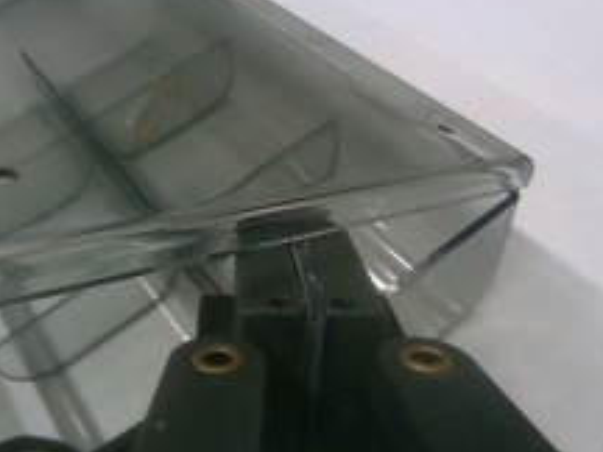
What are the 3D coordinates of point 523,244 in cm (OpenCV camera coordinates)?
(6.2, 0.5, 18.1)

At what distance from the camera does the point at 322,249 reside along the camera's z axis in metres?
0.097

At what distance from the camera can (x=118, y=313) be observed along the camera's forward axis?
17.9 centimetres

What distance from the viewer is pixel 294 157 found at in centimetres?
20.3

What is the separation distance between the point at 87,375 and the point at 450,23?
18.6 cm

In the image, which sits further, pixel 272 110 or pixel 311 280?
pixel 272 110

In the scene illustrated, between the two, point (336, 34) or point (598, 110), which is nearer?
point (598, 110)

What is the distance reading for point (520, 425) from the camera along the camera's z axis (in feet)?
0.205

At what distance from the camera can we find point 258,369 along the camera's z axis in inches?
2.74

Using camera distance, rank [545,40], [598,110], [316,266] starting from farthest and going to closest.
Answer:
1. [545,40]
2. [598,110]
3. [316,266]

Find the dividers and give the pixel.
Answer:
(96,149)

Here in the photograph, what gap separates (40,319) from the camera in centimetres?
18.1

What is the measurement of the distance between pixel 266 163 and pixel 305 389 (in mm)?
133

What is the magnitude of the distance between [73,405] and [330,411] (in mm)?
110

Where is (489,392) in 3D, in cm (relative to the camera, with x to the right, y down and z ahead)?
(2.0, 1.8, 6.8)

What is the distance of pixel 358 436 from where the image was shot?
0.081m

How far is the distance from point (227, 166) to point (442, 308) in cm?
9.0

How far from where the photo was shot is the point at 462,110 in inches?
8.49
